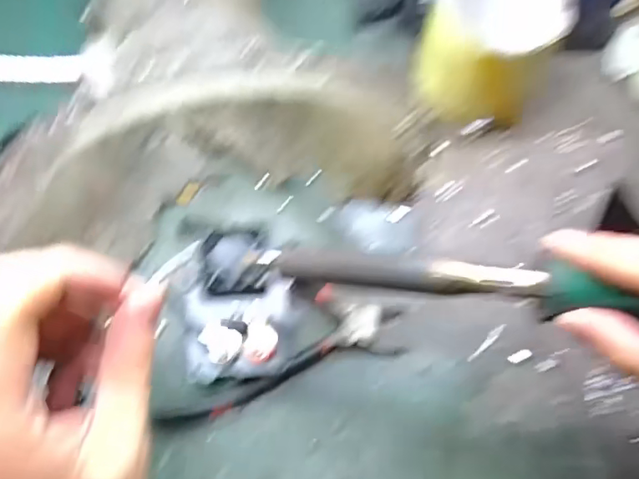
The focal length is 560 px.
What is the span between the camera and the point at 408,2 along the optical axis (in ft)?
1.391

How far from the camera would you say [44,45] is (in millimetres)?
415

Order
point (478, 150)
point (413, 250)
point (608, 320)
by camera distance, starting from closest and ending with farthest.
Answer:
point (608, 320), point (413, 250), point (478, 150)

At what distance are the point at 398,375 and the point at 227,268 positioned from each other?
115 millimetres

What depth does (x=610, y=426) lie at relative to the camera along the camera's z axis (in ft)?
1.031

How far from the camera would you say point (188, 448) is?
29.5 cm

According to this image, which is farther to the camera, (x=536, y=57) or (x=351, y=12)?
(x=351, y=12)

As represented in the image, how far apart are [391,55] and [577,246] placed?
0.248m

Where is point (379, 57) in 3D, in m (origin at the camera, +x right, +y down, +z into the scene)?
(0.046, -0.140, 0.431)

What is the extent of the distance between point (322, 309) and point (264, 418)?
0.229ft

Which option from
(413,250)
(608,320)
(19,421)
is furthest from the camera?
(413,250)

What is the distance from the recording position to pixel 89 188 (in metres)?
0.301

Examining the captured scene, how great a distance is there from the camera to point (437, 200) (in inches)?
14.79

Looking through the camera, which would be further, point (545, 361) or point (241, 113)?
point (241, 113)

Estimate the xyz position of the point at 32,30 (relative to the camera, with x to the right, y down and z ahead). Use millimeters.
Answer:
(-219, -159, 416)

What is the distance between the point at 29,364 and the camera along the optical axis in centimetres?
17.0

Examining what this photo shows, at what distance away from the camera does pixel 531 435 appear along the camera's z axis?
1.027ft

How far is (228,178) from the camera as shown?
36.9 cm

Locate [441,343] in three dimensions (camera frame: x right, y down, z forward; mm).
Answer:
(71, 61, 331)

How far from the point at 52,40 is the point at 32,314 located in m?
0.326

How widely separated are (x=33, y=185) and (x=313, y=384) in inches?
7.07

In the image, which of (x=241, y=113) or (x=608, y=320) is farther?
(x=241, y=113)

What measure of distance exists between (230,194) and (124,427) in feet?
0.642
